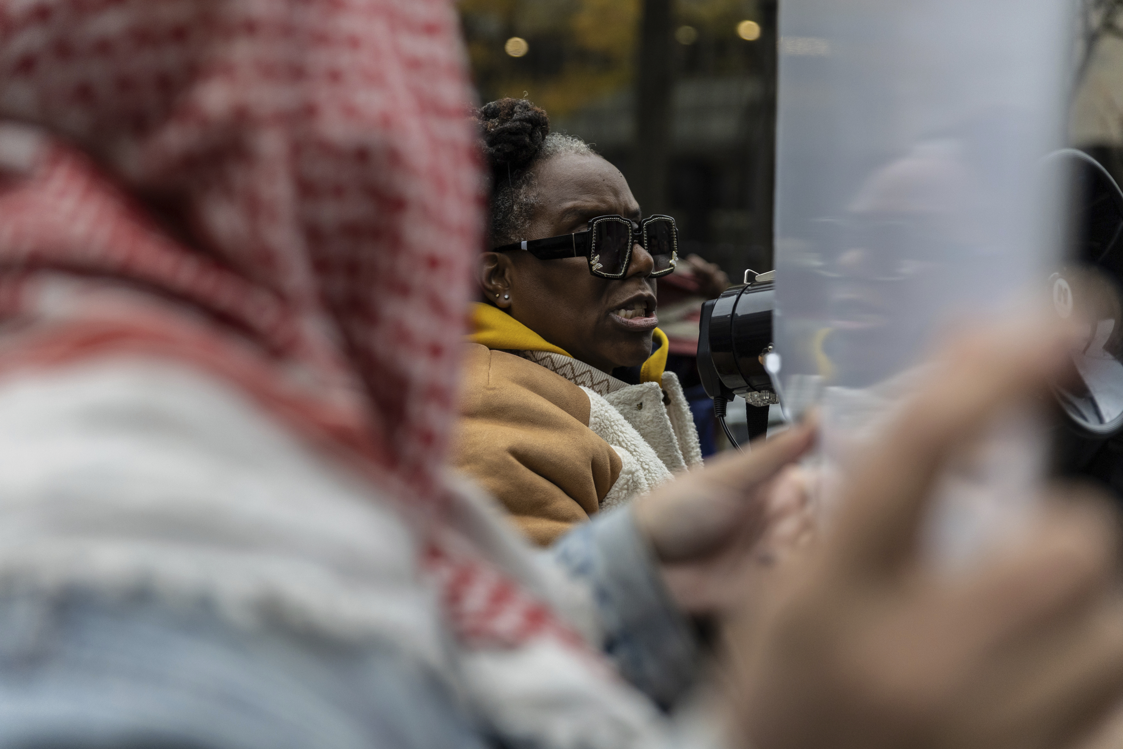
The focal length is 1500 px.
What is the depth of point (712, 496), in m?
0.787
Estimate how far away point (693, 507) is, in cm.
78.7
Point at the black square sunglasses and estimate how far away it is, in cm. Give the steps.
Pixel: (611, 244)
Opposite edges: (494, 248), (676, 241)
Size in pixels = sqrt((676 - 494)**2 + (248 - 241)**2) = 182 px
True size ~ 17.1 cm
Depth = focal length * true size / size in pixels = 1500 * 17.1 / 182 = 140.9 cm
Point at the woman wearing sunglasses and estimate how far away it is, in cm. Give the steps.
Pixel: (567, 335)
Opposite edges: (540, 109), (581, 520)
Size in pixels = sqrt((581 - 540)**2 + (520 - 109)**2) = 413 px
True size ~ 38.8 cm
Depth = focal length * true size / size in pixels = 1500 * 38.8 / 413 = 140.9 cm
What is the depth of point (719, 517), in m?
0.785
